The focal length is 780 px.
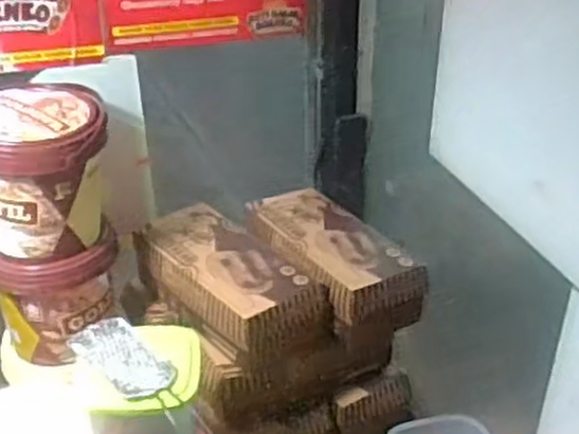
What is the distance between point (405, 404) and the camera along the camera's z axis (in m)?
0.904

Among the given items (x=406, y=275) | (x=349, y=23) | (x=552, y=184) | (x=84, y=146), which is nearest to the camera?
(x=552, y=184)

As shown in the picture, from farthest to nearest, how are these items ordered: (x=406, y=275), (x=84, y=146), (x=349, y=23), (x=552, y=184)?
(x=349, y=23), (x=406, y=275), (x=84, y=146), (x=552, y=184)

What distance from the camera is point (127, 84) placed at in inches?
33.12

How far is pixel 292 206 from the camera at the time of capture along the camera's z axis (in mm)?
924

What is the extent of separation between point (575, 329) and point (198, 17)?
50.0 cm

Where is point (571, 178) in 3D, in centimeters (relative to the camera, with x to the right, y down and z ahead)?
(20.8, -2.8, 57.9)

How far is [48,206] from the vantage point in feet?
2.368

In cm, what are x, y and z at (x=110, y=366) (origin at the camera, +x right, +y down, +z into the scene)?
(-14.6, 12.2, 63.8)

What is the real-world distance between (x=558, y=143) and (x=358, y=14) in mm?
343

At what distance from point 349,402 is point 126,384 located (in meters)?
0.322

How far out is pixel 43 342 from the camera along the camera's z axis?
0.796 meters

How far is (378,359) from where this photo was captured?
33.76 inches

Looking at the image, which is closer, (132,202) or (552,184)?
(552,184)

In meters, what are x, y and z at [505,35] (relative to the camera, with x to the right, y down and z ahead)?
(0.170, -0.143, 0.616)

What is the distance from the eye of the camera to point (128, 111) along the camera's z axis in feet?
2.800

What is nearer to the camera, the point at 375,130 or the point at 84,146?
the point at 84,146

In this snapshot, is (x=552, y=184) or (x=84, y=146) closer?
(x=552, y=184)

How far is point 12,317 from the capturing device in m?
0.789

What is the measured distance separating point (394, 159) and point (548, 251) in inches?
11.91

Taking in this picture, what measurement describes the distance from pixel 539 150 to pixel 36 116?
44.5cm

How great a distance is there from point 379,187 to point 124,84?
31.2cm

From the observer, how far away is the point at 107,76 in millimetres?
827
